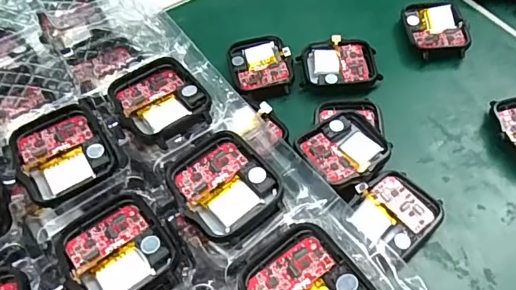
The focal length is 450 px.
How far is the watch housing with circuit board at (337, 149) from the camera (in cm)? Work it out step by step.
Edge pixels: (319, 123), (372, 175)
Physical span ~ 3.9 cm
Apparent span = sqrt((372 - 319)**2 + (175 - 123)**2) = 74 px
Distance from the camera = focal length * physical span / apparent span = 450 * 3.9 / 74 = 23.7 cm
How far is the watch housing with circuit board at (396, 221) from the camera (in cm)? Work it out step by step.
Edge pixels: (357, 184), (429, 237)
Physical span ~ 4.4 cm
Apparent span = sqrt((429 - 357)**2 + (237 - 184)**2) = 89 px
Distance from the camera = focal length * physical span / apparent span = 450 * 4.4 / 89 = 22.2 cm
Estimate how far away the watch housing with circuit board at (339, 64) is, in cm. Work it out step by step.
Edge pixels: (296, 61), (375, 61)
Physical span ~ 4.9 cm
Apparent span = 375 - 296 = 79 px
Distance from the camera = focal length * physical span / apparent span = 450 * 4.9 / 79 = 27.9 cm
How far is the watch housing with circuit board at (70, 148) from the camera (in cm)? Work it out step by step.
Edge pixels: (15, 178), (102, 131)
Physical span ~ 4.4 cm
Apparent span = sqrt((102 - 15)**2 + (178 - 131)**2) = 99 px
Distance from the camera = focal length * physical span / apparent span = 450 * 4.4 / 99 = 20.0 cm
